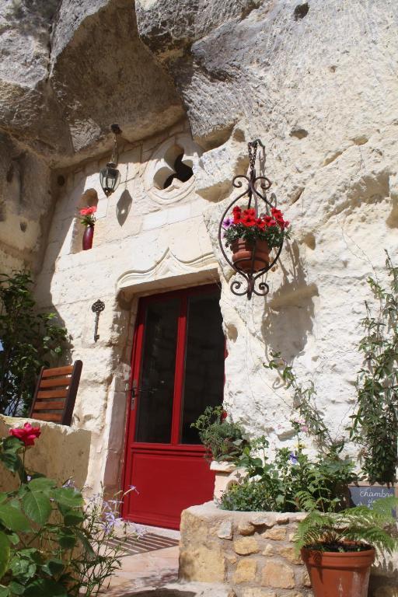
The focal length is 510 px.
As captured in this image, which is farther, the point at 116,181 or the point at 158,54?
the point at 116,181

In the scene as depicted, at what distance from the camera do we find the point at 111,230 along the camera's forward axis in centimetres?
530

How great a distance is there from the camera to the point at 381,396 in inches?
110

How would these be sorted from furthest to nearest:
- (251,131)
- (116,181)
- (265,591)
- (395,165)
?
(116,181), (251,131), (395,165), (265,591)

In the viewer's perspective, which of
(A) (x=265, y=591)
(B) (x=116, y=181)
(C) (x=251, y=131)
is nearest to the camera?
(A) (x=265, y=591)

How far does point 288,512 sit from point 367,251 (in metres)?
1.58

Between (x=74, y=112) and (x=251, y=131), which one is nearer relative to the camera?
(x=251, y=131)

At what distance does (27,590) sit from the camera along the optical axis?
1592 millimetres

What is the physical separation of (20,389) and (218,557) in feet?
10.1

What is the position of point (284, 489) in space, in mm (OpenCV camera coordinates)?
(479, 1063, 2824)

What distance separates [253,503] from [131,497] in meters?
2.03

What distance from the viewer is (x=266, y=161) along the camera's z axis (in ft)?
12.4

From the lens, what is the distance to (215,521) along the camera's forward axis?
2.69 meters

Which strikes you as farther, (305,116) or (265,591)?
(305,116)

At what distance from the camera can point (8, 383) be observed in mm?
5039

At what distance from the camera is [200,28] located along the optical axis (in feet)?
13.9

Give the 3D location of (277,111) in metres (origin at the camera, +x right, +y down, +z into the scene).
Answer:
(0.58, -1.36, 3.70)

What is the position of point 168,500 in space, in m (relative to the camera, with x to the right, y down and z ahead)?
(-0.26, 1.71, 4.27)

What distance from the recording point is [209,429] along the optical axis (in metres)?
3.75

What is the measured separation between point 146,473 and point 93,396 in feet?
2.80

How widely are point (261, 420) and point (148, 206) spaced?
256cm

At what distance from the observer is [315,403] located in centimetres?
317

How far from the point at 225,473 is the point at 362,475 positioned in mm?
995
